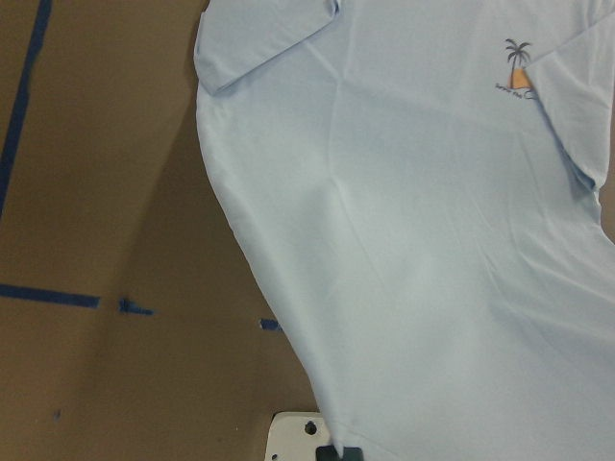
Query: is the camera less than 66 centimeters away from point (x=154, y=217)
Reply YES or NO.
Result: YES.
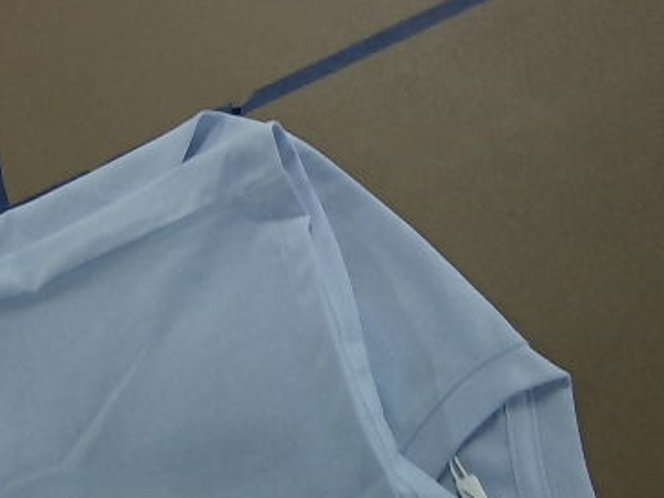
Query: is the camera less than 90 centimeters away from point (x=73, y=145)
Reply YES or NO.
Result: YES.
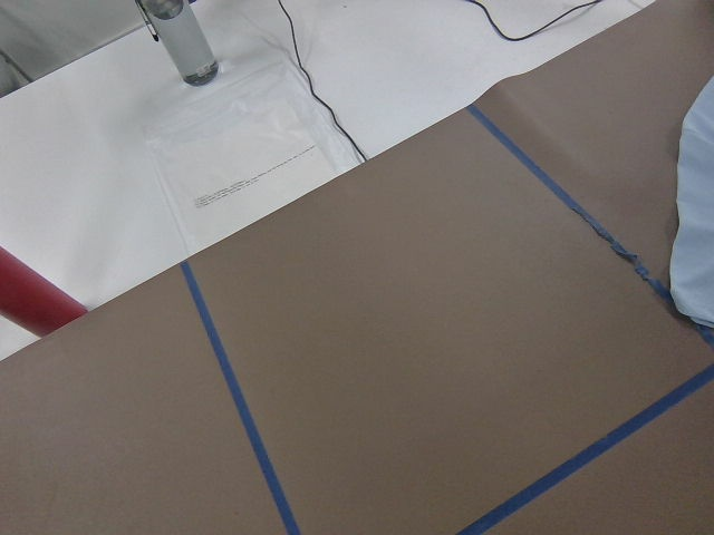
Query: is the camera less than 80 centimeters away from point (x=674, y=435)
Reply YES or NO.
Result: YES.
